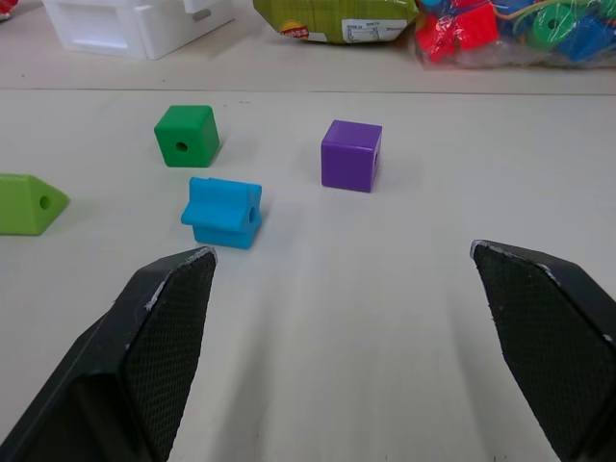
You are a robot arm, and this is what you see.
How broad is the blue block at (223, 212), in cm? Digits only.
3.6

Check whether the width of the purple block at (351, 144) is under 1 centimeter. Return a boolean.
False

What's the spatial distance between the blue block at (223, 212) and the purple block at (351, 144), in cm? Digits only.
7.6

